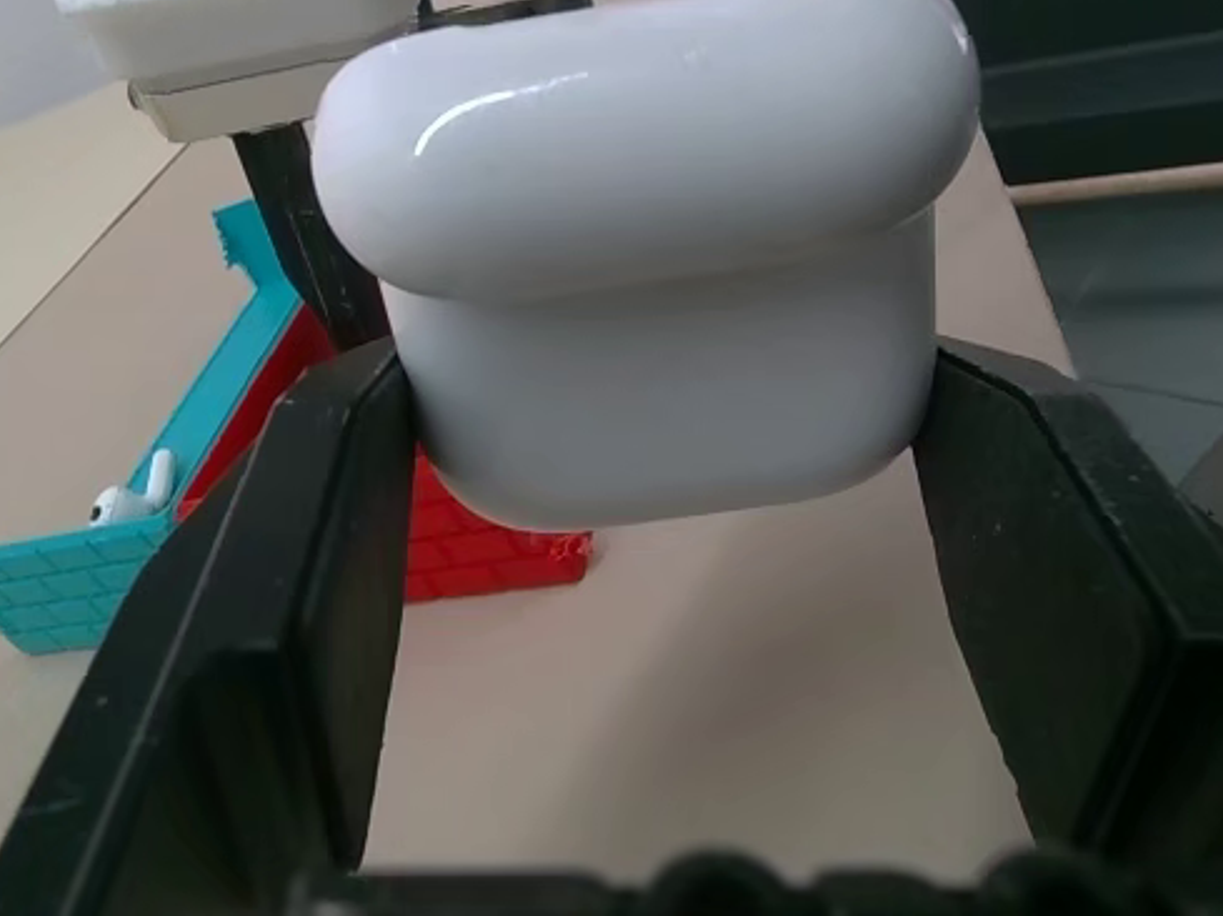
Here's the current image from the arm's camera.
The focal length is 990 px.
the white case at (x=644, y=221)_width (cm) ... 4.6
